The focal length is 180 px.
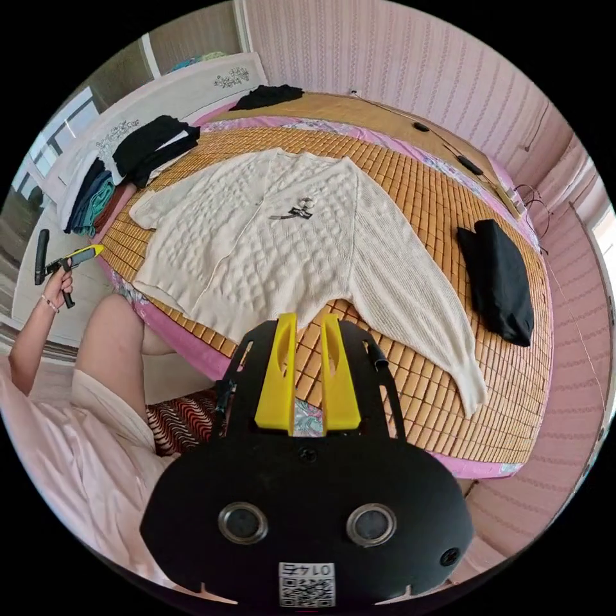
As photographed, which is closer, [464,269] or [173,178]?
[464,269]

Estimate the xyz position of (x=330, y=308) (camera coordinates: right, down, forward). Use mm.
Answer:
(34, -9, 288)

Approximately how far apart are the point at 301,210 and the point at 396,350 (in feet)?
1.053

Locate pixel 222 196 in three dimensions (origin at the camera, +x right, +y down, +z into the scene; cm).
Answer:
(-21.5, -28.9, 35.9)

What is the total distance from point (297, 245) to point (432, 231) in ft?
1.030

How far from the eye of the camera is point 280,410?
62 mm

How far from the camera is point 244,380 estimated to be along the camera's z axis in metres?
0.072

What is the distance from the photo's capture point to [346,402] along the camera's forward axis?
0.064 metres

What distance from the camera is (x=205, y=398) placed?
1.653 ft

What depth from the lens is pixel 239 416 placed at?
5.8 centimetres

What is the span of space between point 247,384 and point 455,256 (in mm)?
465

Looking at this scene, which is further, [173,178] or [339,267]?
[173,178]

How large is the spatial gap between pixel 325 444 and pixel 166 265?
43.2 cm

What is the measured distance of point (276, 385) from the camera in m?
0.071

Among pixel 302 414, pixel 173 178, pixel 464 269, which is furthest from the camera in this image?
pixel 173 178

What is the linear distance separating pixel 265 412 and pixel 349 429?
1.25 inches

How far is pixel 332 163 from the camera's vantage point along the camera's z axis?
15.15 inches

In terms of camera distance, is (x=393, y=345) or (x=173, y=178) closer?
(x=393, y=345)

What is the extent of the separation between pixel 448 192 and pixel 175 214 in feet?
2.589

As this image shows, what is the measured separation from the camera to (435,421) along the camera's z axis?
0.763 feet

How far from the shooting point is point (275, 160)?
0.399m

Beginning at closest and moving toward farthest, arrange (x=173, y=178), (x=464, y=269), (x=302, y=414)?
(x=302, y=414) → (x=464, y=269) → (x=173, y=178)

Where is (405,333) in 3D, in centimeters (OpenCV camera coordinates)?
(15.9, 3.4, 27.2)
